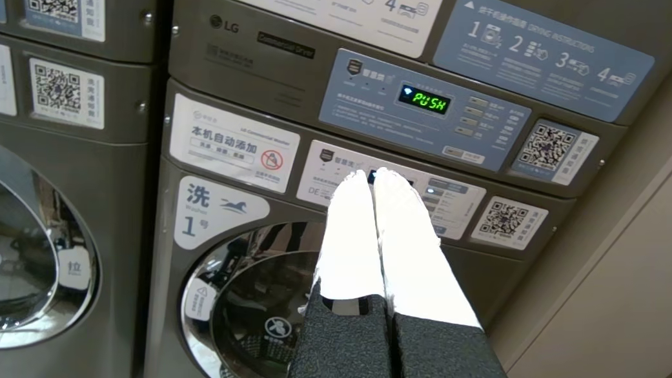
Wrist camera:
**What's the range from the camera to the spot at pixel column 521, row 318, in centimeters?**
Depth: 86.0 cm.

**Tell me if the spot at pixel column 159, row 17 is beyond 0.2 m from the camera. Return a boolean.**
true

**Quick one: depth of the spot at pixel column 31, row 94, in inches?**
Roughly 24.3 in from the viewpoint.

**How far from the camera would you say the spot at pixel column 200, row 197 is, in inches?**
Approximately 27.1 in.

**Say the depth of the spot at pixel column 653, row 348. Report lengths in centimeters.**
About 79.6 cm.

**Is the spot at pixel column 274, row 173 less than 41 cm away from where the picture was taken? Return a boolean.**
false

